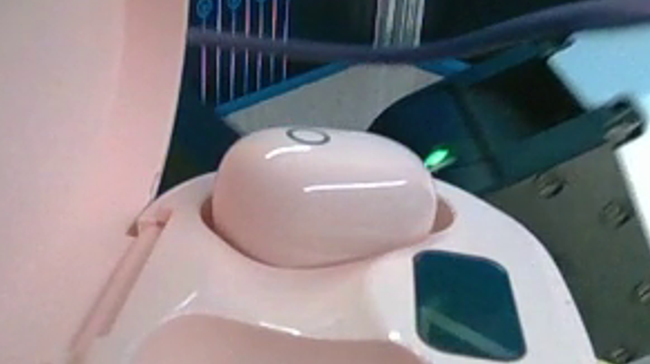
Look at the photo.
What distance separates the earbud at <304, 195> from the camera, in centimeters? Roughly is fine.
Somewhere near 8 centimeters.
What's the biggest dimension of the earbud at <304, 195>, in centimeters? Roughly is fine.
About 2 centimeters.
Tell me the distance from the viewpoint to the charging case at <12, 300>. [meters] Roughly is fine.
Approximately 0.07 meters.
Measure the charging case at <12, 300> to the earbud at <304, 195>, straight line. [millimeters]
~27 millimeters
